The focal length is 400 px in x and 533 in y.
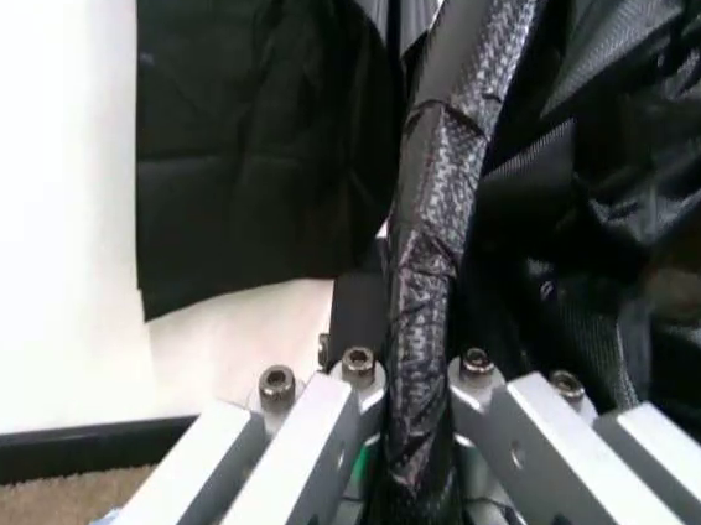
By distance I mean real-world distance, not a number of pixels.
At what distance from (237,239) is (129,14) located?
0.533ft

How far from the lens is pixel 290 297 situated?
1.589 ft

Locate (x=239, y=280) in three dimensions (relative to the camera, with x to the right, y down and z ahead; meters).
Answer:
(-0.112, 0.014, 0.412)

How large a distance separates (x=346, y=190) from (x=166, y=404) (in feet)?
0.940

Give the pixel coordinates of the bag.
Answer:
(441, 201)

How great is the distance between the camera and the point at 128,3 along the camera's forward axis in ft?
1.023

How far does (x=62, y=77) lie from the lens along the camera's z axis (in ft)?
1.037

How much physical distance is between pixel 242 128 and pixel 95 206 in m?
0.145

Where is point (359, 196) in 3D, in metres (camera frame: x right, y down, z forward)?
(0.011, -0.052, 0.419)

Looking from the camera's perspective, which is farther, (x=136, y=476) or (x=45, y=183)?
(x=136, y=476)

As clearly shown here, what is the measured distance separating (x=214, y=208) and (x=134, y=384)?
0.203 m

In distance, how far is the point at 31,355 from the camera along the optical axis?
0.395 meters

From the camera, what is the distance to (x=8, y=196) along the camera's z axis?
33.4cm

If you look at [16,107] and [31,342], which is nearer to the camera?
[16,107]

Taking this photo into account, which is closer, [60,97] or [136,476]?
[60,97]

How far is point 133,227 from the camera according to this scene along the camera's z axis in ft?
1.255

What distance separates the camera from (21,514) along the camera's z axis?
0.421m

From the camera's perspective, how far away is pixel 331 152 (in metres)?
0.403
